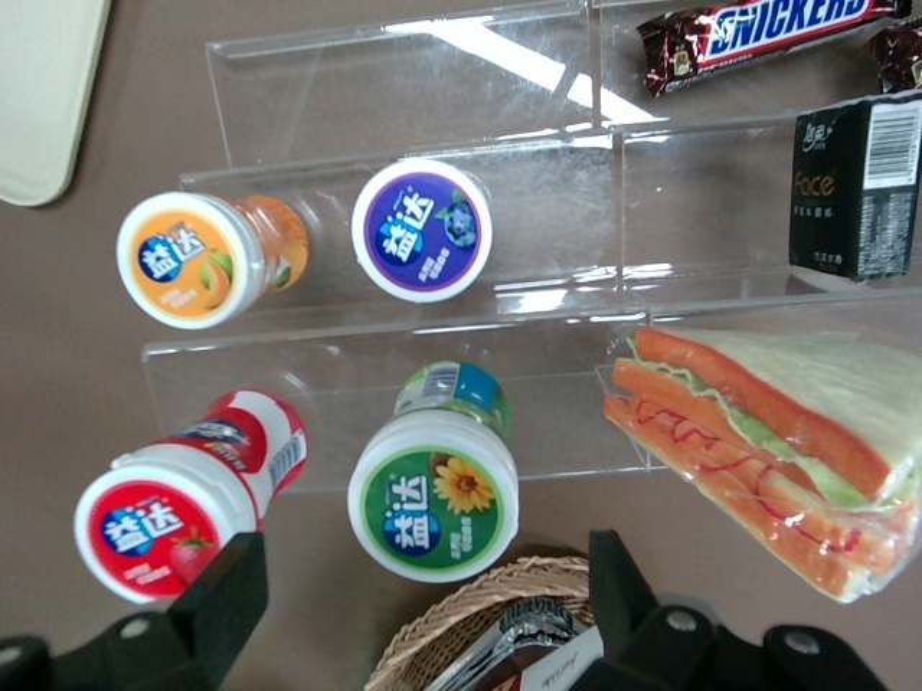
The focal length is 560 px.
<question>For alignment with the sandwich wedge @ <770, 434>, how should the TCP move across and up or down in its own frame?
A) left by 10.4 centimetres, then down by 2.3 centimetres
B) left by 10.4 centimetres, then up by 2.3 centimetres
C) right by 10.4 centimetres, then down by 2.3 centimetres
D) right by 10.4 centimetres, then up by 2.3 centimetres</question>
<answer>D)</answer>
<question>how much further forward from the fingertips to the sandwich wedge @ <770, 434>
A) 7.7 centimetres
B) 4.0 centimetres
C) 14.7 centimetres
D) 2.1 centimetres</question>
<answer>D)</answer>
